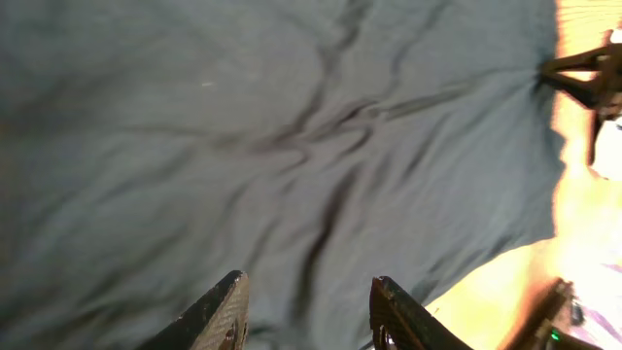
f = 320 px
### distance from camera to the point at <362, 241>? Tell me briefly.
Maybe 10.2 inches.

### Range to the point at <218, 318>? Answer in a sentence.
I'd say 2.6 inches.

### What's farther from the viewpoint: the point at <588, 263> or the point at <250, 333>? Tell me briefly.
Probably the point at <588, 263>.

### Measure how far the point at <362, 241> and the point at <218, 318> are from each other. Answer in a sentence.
That's roughly 8.0 inches.

